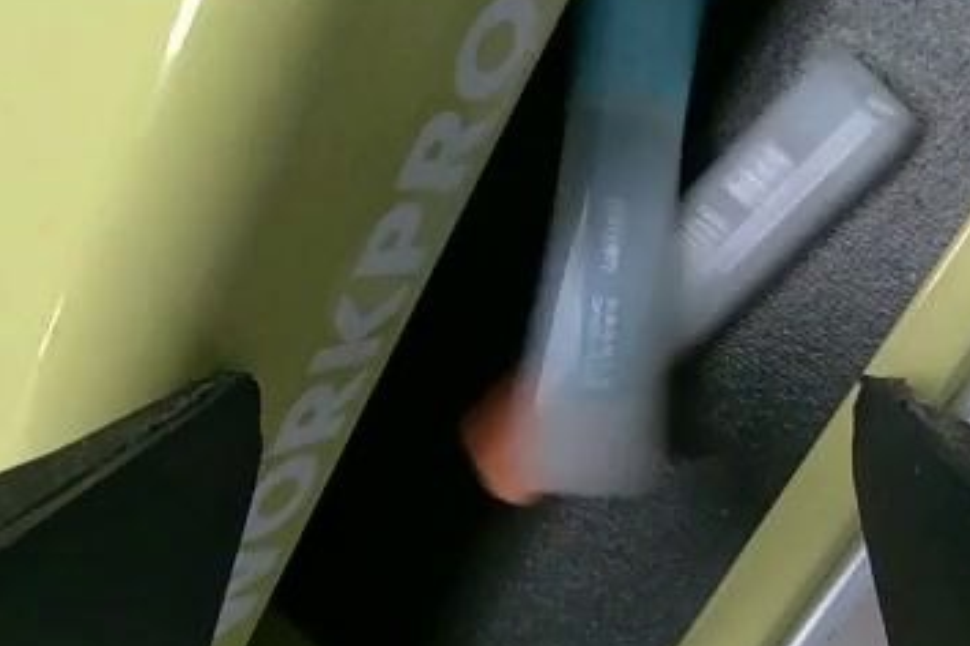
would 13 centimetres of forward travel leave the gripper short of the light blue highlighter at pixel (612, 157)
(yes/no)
No.

